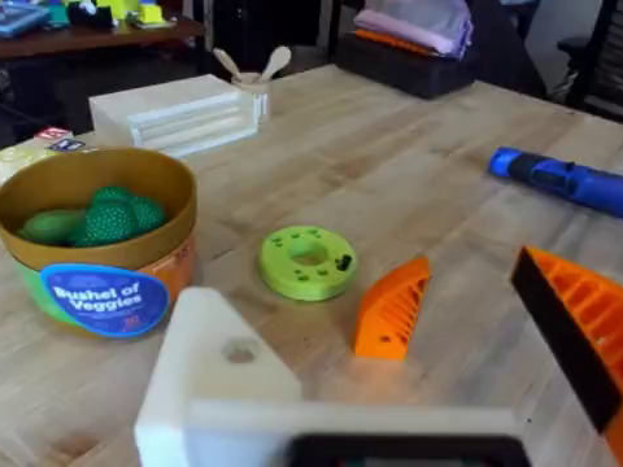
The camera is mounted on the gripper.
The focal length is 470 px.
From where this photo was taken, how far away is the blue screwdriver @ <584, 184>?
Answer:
56.7 cm
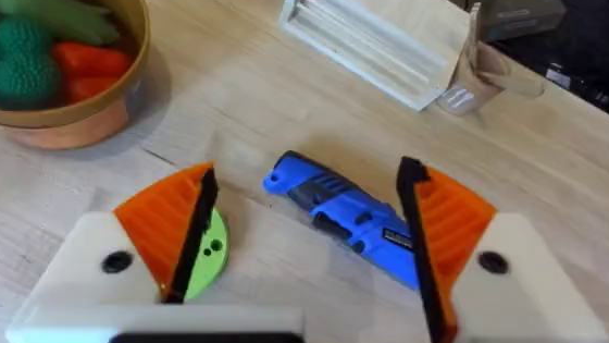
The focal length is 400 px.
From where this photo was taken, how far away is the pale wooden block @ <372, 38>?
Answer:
41.5 cm
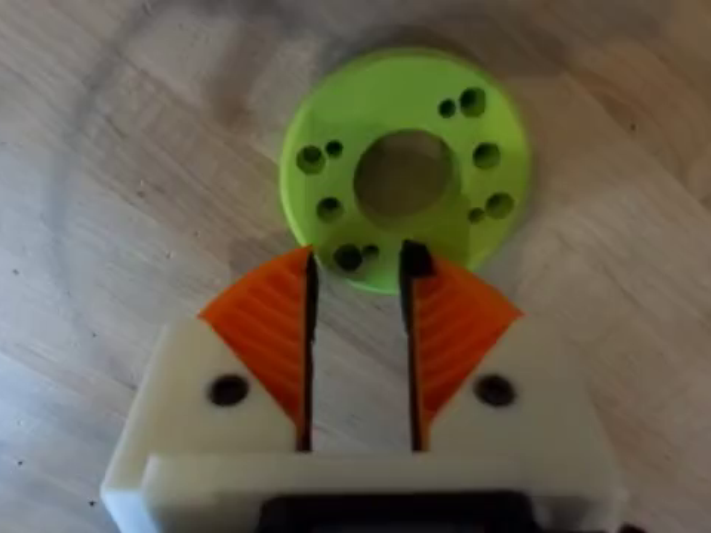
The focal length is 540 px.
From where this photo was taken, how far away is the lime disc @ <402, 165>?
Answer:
21.1 cm
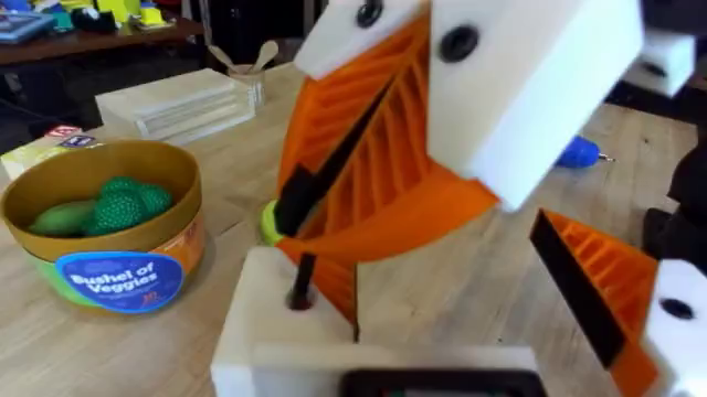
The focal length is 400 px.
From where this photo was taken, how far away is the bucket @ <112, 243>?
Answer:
27.1 cm
